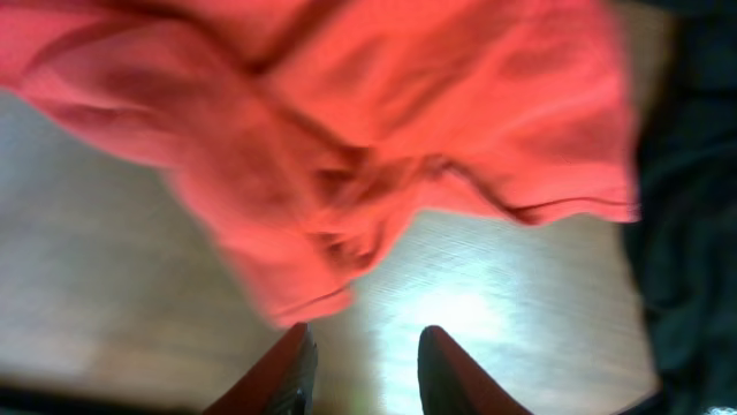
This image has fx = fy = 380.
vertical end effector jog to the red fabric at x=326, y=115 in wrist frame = Up: 1 in.
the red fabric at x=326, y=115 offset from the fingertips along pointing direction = 6 in.
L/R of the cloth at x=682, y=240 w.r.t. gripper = Right.
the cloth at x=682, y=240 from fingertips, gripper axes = Right: 9 in / down: 2 in / forward: 6 in.
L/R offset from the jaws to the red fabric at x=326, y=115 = Left: 1 in.
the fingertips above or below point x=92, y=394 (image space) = Above.
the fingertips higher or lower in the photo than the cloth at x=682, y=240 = Lower.
